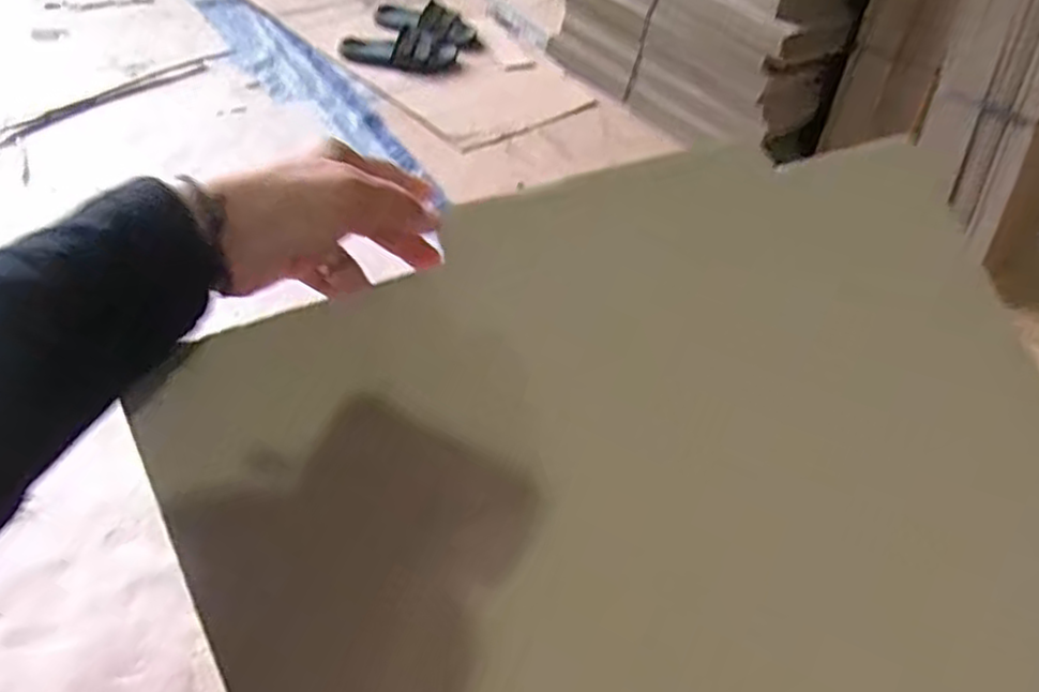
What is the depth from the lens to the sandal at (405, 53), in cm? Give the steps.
Edge pixels: (342, 39), (458, 59)
Real size across the line of sight ≈ 27.6 cm
Size in the image = √((458 − 342)² + (59 − 39)²) = 118 px
Focal length ≈ 770 px
Distance = focal length × real size / size in the image = 770 × 27.6 / 118 = 180.1 cm
